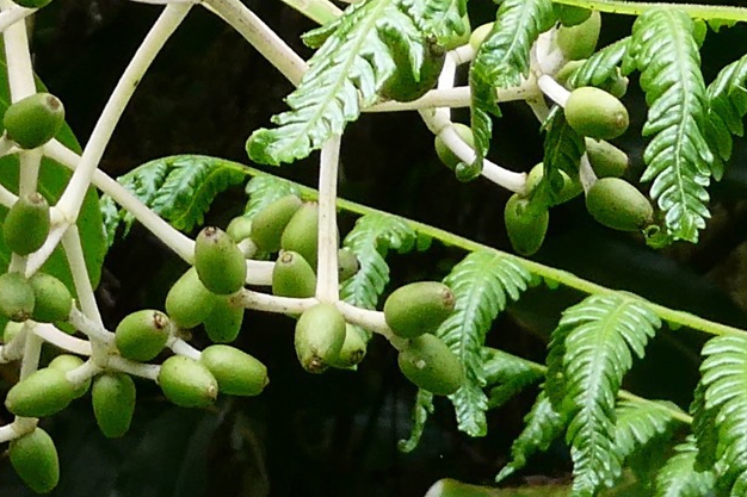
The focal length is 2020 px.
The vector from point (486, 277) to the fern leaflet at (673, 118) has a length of 12.3 centimeters.
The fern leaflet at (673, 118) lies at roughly 32.7 centimeters from the camera.
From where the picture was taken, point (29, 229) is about 35.3 centimeters away.
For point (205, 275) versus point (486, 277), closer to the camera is point (205, 275).
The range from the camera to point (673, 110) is 32.8 centimeters.
